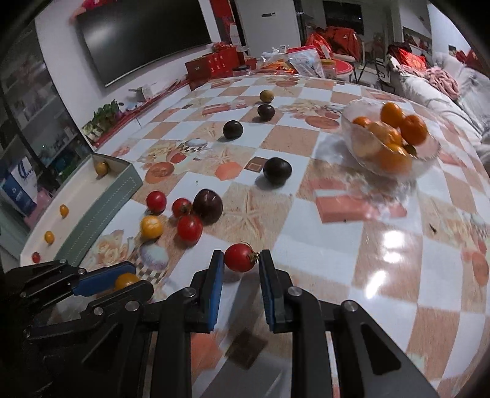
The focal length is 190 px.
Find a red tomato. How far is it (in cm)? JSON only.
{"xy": [189, 226], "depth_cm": 14.4}
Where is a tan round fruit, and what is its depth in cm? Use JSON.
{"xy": [266, 95], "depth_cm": 29.5}
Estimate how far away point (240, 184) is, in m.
0.185
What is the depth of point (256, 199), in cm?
17.0
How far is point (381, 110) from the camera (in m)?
0.161
